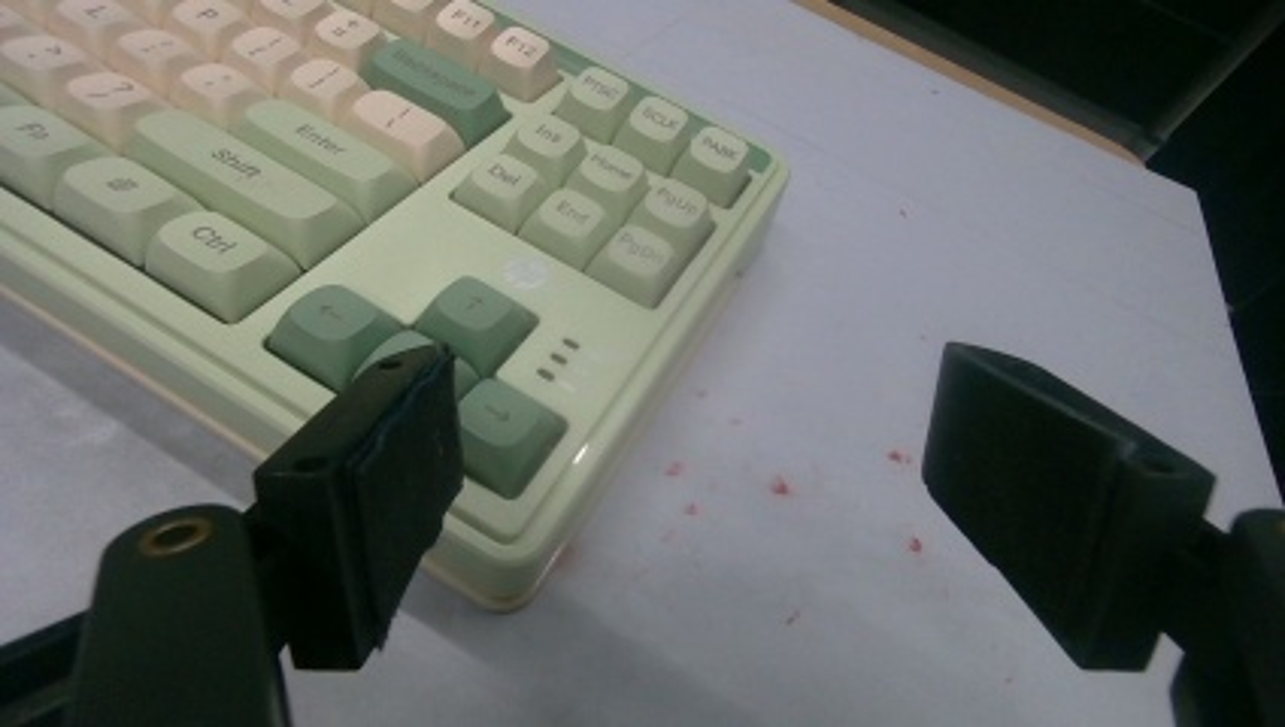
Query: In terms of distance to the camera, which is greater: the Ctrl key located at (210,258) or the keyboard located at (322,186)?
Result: the keyboard
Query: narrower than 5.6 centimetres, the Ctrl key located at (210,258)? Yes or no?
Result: yes
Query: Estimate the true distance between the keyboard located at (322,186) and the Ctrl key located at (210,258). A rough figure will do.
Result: 0.03 metres
